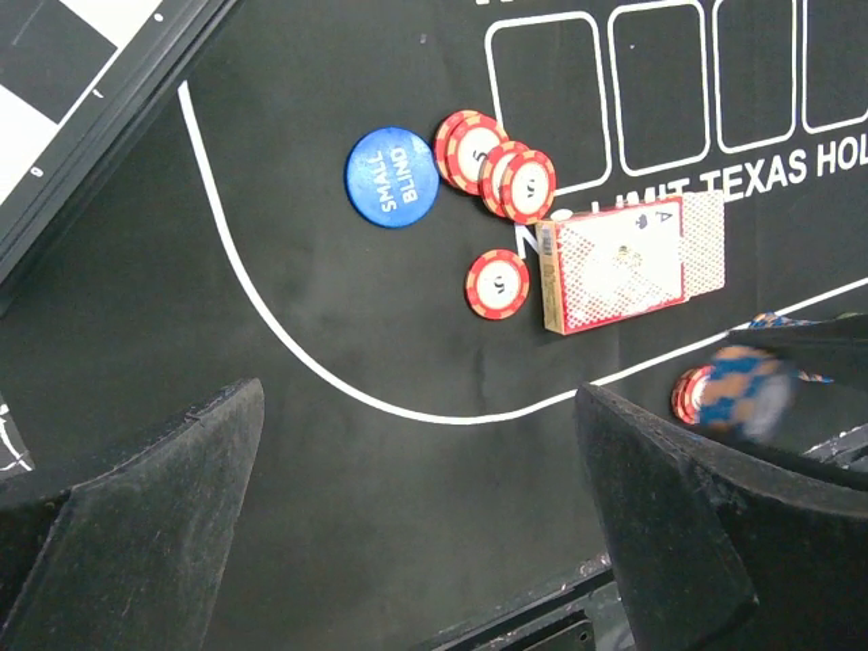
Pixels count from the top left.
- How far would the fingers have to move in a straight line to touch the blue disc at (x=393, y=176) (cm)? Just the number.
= 15.3
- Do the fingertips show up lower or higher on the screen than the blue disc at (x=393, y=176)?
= lower
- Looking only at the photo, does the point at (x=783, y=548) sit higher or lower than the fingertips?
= lower
